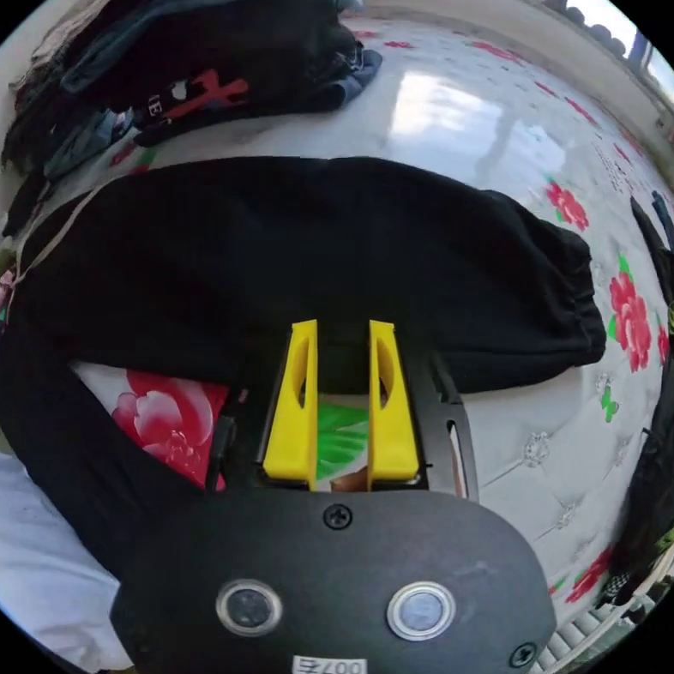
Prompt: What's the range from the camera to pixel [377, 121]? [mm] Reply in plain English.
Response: That's 249 mm.

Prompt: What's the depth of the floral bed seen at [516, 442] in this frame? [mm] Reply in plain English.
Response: Its depth is about 173 mm.

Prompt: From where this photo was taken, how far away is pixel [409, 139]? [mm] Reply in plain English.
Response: Looks like 240 mm.

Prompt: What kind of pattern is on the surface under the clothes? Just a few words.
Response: Red flowers with green leaves

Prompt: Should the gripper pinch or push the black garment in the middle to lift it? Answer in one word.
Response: Pinch

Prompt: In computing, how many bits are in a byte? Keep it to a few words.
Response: Eight bits

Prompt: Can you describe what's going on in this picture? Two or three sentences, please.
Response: A gripper with yellow fingers is held over a black garment laid out on a pale, shiny surface printed with red flowers and green leaves. A pile of dark clothes sits at the top left, and more dark fabric is at the right edge. Bright light reflects off the surface near the top.

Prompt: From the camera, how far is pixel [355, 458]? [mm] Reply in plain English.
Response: About 177 mm.

